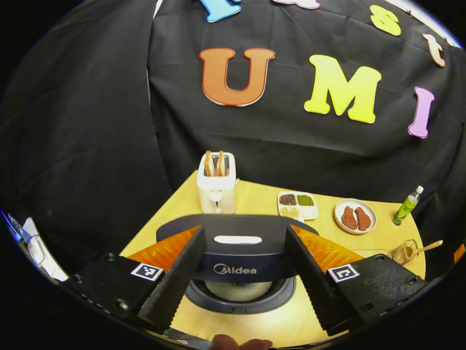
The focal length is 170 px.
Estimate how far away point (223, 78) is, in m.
0.63
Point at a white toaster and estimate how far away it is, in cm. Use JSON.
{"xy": [216, 185], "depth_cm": 46.1}
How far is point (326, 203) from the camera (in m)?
0.62
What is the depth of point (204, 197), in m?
0.47
